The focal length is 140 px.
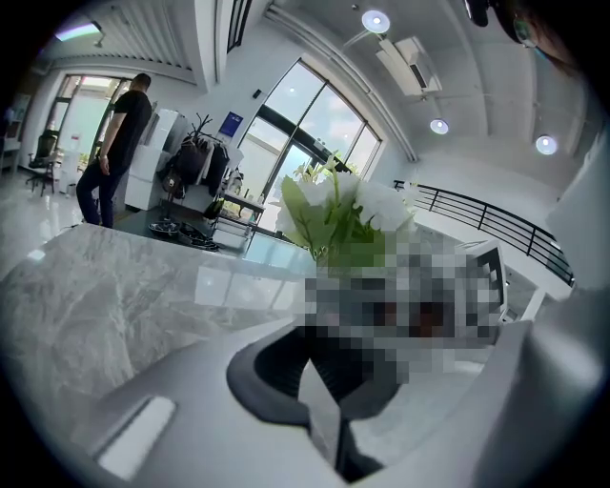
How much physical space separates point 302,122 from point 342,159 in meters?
1.475

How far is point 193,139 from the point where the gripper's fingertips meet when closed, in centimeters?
260.7

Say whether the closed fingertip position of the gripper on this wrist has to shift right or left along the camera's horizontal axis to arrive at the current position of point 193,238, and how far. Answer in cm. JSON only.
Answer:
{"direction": "left", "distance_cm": 148.6}

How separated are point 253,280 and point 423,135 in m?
6.668

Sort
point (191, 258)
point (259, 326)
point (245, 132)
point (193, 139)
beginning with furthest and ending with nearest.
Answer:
point (245, 132), point (193, 139), point (191, 258), point (259, 326)

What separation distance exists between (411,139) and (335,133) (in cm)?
298.2

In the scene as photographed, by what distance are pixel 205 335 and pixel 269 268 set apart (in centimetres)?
37.7

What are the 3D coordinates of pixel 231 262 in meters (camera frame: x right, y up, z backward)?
(-0.270, -0.058, -0.477)

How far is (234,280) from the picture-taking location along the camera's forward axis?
0.403m

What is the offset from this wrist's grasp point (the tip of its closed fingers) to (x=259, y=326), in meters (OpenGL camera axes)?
(-0.116, -0.130, -0.186)

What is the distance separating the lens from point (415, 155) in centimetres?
379.4

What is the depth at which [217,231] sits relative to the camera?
2.426m

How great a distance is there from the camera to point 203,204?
2267mm

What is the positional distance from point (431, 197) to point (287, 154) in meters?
4.195

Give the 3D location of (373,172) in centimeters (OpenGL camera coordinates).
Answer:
(204.0, 227.0, -394.8)

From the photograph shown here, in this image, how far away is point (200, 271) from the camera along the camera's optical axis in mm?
356

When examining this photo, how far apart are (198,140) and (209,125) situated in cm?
53.6

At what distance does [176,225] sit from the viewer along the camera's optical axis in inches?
59.79

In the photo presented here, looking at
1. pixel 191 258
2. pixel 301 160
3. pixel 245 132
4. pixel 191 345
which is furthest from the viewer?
pixel 301 160

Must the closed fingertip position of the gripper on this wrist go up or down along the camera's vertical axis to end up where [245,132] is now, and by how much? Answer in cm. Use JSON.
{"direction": "up", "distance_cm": 238.6}

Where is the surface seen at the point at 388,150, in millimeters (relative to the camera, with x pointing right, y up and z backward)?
(2653, 3148, -3827)

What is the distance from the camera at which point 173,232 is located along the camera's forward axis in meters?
1.403

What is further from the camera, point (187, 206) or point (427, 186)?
point (427, 186)

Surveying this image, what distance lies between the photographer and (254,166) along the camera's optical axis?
9.184 feet

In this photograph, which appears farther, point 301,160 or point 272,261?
point 301,160

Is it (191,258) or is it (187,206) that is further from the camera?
(187,206)

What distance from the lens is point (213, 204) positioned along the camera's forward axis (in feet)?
7.409
